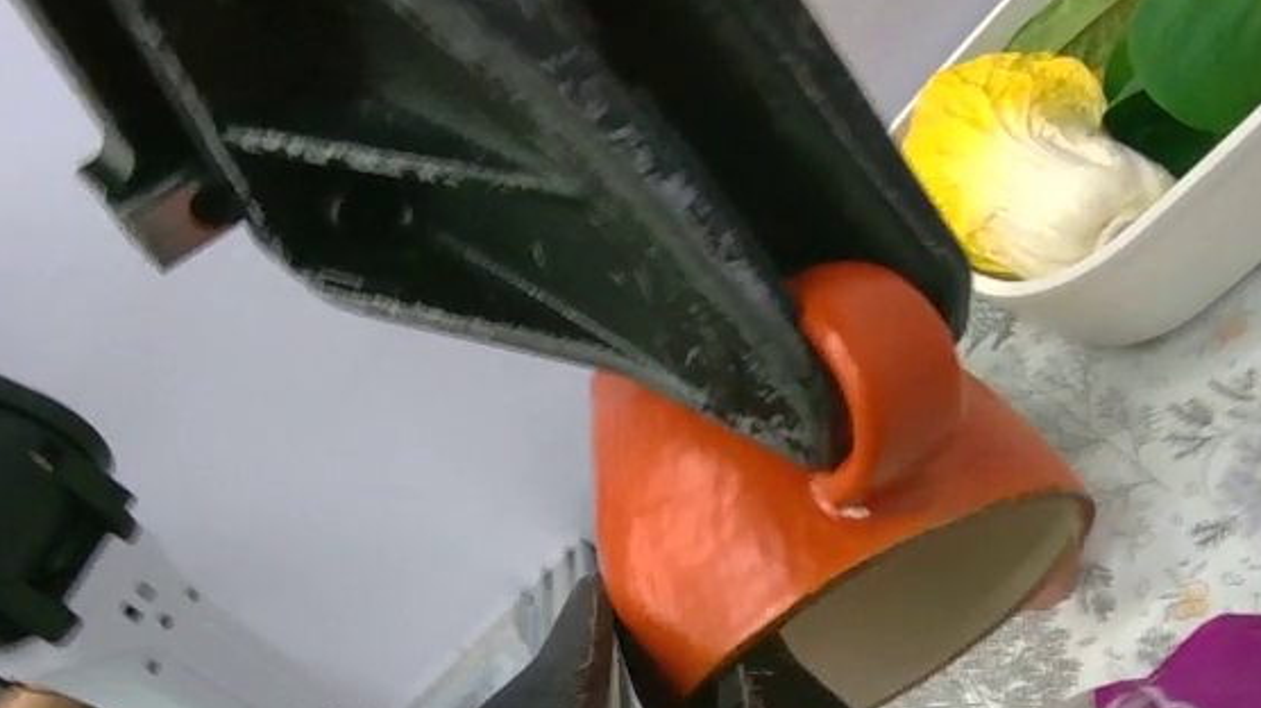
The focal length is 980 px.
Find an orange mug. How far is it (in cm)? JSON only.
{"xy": [869, 559], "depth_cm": 10.3}
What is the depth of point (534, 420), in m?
0.763
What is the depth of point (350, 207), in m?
0.128
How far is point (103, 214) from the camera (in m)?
0.630
